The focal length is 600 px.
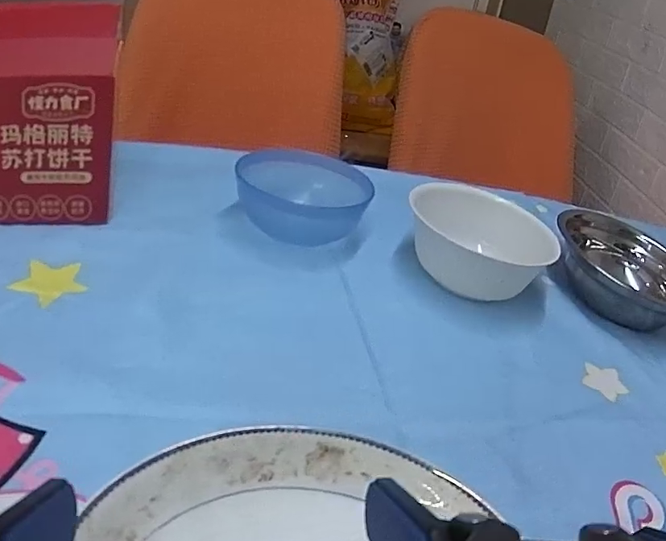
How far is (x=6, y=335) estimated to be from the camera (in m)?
0.28

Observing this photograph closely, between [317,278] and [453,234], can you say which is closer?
[317,278]

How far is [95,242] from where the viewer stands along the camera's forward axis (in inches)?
14.80

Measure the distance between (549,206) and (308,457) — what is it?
1.643ft

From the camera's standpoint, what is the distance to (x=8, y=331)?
28.6cm

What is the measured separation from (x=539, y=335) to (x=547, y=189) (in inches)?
29.84

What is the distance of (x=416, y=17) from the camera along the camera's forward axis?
1380 millimetres

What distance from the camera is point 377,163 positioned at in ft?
4.10

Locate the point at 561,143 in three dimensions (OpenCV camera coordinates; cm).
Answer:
(43.7, -24.6, 107.0)

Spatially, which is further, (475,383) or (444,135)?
(444,135)

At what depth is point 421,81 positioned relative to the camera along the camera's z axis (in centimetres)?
98.7

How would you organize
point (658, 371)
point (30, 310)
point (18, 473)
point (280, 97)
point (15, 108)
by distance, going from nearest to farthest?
point (18, 473) < point (30, 310) < point (15, 108) < point (658, 371) < point (280, 97)

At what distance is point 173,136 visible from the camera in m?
0.92

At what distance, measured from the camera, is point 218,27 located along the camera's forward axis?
88.5cm

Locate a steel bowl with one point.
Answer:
(630,277)

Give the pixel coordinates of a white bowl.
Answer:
(484, 251)

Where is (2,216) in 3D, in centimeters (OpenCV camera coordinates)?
(-22.4, -4.2, 36.9)

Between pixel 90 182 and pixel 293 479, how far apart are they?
265mm

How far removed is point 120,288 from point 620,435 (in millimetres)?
314

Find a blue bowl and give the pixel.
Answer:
(303, 194)
